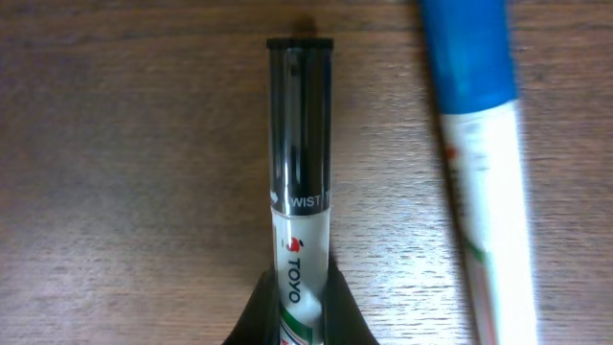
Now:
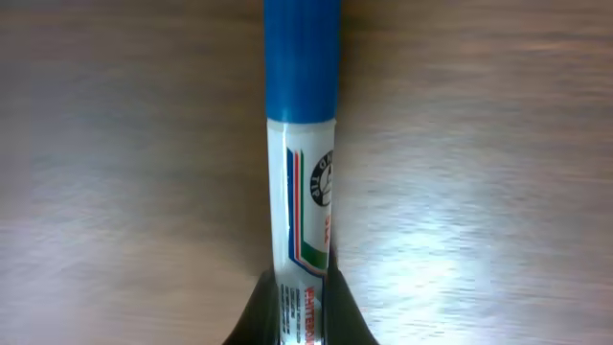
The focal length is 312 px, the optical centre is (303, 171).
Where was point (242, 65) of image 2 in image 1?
[373, 67]
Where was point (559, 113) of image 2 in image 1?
out of view
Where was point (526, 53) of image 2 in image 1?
out of view
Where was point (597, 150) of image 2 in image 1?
out of view
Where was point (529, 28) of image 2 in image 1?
out of view
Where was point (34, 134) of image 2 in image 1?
[151, 152]
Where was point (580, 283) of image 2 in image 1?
out of view
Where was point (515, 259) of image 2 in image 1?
out of view
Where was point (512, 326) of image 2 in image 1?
out of view
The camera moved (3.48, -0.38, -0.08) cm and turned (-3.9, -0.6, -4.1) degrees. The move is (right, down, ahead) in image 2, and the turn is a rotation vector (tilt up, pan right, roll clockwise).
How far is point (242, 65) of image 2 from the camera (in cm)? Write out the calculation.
Match in image 1: (373, 67)
Lens distortion: small
With the camera's turn undone = (373, 67) rotated by (3.9, 0.6, 4.1) degrees = (386, 48)
Disparity in x = 386 - 242 = 144 px
Pixels from centre = 386 - 303 = 83 px
Depth = (focal length × move right - pixels from centre × move ahead) / disparity = (312 × 3.48 - 83 × (-0.08)) / 144 = (1085.76 - (-6.64)) / 144 = 1092.4 / 144 = 7.6 cm
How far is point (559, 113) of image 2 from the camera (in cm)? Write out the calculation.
Match in image 1: out of view, so can't triangulate
Depth by eye ≈ 7.6 cm
